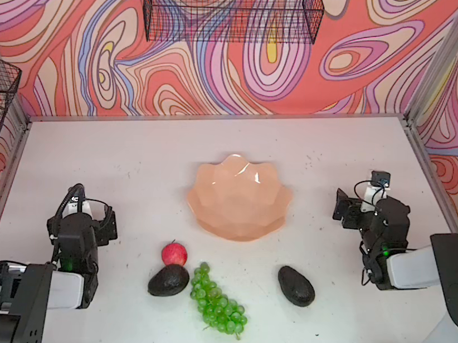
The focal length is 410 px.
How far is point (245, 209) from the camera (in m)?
1.037
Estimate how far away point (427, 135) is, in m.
1.226
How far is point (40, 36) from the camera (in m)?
1.060
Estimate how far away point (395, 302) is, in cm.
88.3
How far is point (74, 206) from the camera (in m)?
0.809
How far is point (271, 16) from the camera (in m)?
1.045
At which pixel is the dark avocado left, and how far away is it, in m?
(169, 280), 0.854 m
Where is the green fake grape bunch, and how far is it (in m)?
(226, 315), 0.822 m
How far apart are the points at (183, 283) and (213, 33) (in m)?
0.635
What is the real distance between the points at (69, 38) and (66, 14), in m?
0.070
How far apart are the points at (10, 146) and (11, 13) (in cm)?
39.4
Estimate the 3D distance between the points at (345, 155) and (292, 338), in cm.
53.8
